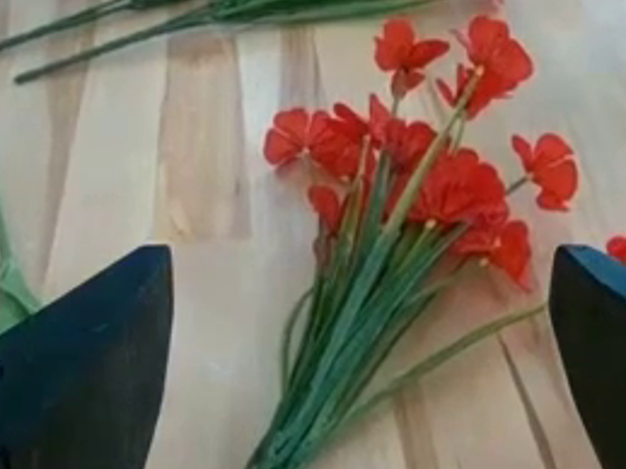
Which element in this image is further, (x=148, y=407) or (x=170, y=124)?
(x=170, y=124)

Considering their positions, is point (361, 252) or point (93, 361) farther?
point (361, 252)

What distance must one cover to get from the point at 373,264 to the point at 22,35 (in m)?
0.301

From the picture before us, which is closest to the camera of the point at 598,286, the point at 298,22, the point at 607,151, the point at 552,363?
the point at 598,286

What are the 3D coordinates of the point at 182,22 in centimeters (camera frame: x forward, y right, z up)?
(46.3, -7.9, 12.8)

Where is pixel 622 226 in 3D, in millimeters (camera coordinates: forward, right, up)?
(329, 129, 4)

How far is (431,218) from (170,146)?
5.98 inches

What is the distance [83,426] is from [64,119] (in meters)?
0.359

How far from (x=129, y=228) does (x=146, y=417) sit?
259mm

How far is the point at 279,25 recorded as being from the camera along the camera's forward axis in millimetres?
463

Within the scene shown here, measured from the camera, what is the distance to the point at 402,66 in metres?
0.321

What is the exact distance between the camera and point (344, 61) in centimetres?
43.0

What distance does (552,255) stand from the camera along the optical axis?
1.047ft

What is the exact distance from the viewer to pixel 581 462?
258 mm

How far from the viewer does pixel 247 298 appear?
1.028 ft

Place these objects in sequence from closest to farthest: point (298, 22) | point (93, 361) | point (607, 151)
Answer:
1. point (93, 361)
2. point (607, 151)
3. point (298, 22)

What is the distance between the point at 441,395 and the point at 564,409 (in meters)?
0.041

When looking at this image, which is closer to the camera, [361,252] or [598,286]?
[598,286]

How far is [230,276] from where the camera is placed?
322 millimetres

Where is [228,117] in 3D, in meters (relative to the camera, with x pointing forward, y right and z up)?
(0.400, -0.043, 0.061)

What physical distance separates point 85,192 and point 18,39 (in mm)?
158

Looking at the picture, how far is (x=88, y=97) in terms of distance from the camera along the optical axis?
0.420 m

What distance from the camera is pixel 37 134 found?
399 millimetres
